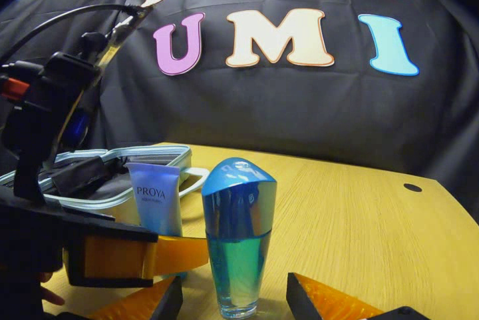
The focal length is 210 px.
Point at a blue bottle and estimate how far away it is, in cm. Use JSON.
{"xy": [240, 189], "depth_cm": 9.9}
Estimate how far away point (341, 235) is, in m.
0.265
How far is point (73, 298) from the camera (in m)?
0.152
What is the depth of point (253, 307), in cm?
15.0
